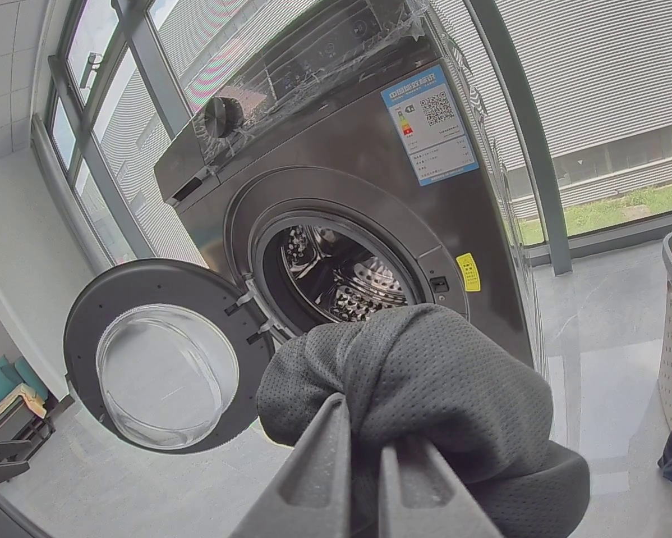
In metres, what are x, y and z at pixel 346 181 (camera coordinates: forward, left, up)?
(0.355, -0.012, 0.110)

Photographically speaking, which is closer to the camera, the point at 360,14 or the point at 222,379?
the point at 360,14

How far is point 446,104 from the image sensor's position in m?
0.244

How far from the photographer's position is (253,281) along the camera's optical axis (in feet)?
1.956

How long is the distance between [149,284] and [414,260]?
0.486 meters

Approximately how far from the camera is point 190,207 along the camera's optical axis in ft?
1.813

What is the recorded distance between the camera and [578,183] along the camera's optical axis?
807 millimetres

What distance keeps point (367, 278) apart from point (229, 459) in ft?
2.581

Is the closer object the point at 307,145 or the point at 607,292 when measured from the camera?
the point at 307,145

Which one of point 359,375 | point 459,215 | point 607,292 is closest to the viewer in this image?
point 359,375

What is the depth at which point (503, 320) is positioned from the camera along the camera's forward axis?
0.353m

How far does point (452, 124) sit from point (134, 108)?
226.5 cm

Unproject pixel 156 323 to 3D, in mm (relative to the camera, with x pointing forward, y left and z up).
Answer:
(526, 353, -111)

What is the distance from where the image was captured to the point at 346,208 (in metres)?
0.384

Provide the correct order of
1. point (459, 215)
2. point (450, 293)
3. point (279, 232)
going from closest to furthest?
point (459, 215)
point (450, 293)
point (279, 232)

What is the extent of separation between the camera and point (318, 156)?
347 mm

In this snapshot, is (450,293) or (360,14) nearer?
(360,14)

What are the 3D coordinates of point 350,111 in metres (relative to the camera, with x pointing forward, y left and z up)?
(0.294, -0.014, 0.174)

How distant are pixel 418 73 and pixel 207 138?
0.338 m

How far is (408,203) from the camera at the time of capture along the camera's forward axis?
32.7 centimetres

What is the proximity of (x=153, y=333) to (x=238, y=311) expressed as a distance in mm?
176

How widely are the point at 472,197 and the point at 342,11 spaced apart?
24.1 centimetres

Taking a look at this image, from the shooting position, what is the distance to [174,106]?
1.343m
